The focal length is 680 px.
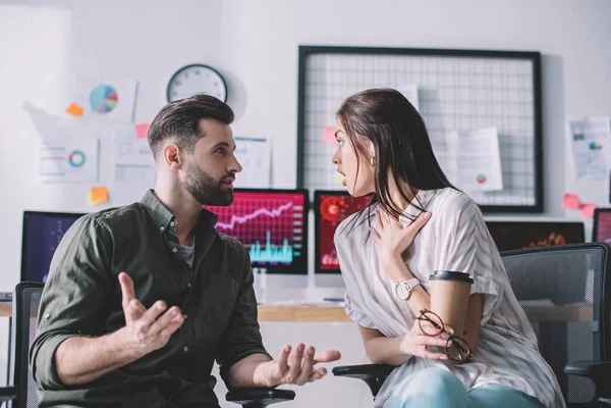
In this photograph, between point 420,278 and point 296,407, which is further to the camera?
point 296,407

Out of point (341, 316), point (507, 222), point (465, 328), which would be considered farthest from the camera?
point (507, 222)

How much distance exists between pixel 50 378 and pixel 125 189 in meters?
1.66

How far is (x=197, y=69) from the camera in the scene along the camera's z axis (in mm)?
2898

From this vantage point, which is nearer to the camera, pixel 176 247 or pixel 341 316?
pixel 176 247

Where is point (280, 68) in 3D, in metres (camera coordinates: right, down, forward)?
(-0.11, -0.58, 2.92)

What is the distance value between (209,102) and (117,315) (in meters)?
0.54

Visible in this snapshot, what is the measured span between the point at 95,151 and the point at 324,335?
48.7 inches

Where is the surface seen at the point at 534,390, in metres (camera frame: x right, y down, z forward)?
(0.45, 0.37, 1.35)

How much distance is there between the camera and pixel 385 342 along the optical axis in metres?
1.54

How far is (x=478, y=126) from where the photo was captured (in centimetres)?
294

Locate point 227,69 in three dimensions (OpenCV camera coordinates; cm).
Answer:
(-33, -57, 292)

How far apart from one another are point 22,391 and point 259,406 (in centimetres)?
59

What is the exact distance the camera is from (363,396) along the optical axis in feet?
9.50

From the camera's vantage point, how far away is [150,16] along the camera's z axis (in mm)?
2918

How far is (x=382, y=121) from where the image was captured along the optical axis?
5.11 feet

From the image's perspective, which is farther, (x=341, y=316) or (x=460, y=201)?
(x=341, y=316)

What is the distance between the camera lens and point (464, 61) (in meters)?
2.96

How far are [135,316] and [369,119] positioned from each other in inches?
28.8

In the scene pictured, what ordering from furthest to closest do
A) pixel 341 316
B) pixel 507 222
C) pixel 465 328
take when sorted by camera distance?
1. pixel 507 222
2. pixel 341 316
3. pixel 465 328

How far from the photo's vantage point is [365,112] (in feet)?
5.19

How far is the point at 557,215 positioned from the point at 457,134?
1.84 feet

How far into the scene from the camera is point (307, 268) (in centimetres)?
261
